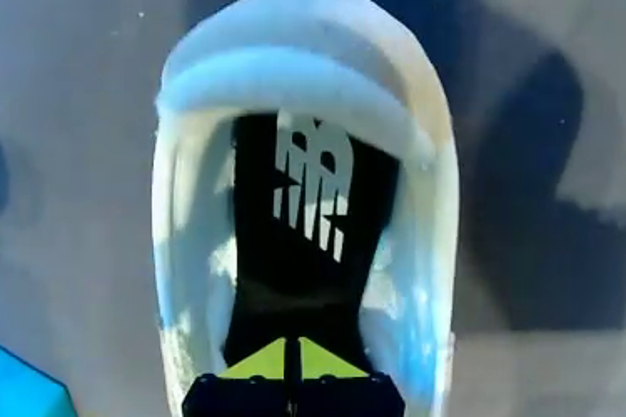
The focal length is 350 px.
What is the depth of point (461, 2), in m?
0.133
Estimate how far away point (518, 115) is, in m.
0.149
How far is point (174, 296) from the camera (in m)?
0.102
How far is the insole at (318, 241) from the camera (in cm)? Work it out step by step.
Actual size ≈ 5.3 cm
Opposite edges: (236, 238), (376, 244)
Apparent size = √((376 − 236)² + (244 − 238)²) = 140 px
Distance from the camera = focal length × actual size / apparent size = 350 × 5.3 / 140 = 13.2 cm
